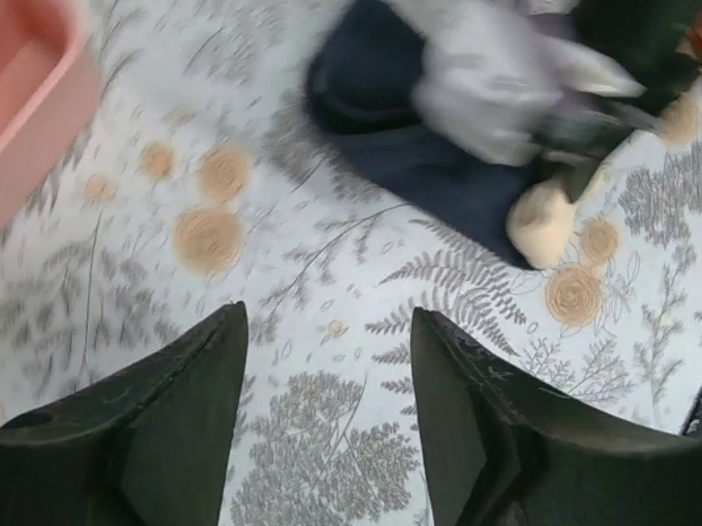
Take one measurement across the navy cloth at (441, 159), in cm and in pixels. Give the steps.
True size: about 16.1 cm
Edges: (327, 40), (505, 226)
Apparent size = sqrt((505 - 327)^2 + (226 - 40)^2) = 257 px
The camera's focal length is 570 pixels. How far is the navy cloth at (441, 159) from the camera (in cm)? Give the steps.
Distance from the camera = focal length * true size / apparent size = 570 * 16.1 / 257 = 35.7 cm
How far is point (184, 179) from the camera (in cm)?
33.8
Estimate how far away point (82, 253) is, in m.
0.327
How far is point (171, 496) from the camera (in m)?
0.083
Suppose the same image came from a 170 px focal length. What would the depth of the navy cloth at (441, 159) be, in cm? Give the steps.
Distance from the camera = focal length * true size / apparent size = 170 * 16.1 / 257 = 10.6 cm
